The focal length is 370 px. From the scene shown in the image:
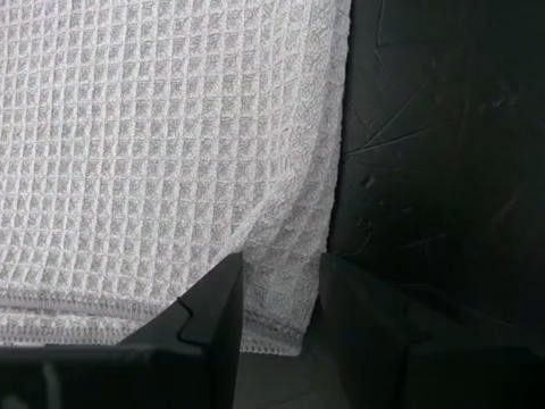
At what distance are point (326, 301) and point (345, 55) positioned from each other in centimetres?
7.3

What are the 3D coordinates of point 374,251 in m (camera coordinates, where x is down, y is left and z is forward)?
(0.014, -0.030, 0.111)

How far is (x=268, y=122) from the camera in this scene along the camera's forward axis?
0.118m

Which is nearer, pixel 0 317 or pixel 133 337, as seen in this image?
pixel 133 337

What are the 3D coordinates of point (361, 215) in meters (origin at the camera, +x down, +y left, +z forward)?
(0.003, -0.027, 0.112)

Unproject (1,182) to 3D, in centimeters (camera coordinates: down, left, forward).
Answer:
(-0.9, 11.5, 14.7)

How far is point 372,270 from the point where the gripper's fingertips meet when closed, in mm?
27

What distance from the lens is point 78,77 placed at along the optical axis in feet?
0.452

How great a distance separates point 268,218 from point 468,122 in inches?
2.47

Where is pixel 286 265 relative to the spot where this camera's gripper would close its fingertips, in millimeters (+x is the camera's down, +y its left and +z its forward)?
(-1, -1, 4)

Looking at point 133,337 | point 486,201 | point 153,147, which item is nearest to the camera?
point 133,337

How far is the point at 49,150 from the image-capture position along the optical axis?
141 mm

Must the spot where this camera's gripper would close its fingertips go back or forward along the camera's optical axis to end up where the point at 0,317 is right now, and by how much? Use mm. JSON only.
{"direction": "forward", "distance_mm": 28}

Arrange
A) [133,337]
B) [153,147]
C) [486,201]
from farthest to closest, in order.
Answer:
[153,147] > [486,201] > [133,337]

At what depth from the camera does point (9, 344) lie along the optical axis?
144mm

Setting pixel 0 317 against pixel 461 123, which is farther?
pixel 0 317

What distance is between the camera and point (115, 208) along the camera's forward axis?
0.132 m

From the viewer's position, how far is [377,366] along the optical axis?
71 millimetres

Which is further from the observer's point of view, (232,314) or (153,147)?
(153,147)

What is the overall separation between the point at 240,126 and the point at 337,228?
0.046 metres

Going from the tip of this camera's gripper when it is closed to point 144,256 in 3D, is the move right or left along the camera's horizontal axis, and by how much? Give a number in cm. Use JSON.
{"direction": "left", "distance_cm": 4.8}

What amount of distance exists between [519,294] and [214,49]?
0.386ft

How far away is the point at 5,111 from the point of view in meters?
0.146

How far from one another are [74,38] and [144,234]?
0.276 ft

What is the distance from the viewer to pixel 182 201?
0.411 ft

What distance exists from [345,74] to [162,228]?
7.9 centimetres

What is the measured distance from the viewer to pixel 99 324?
5.14 inches
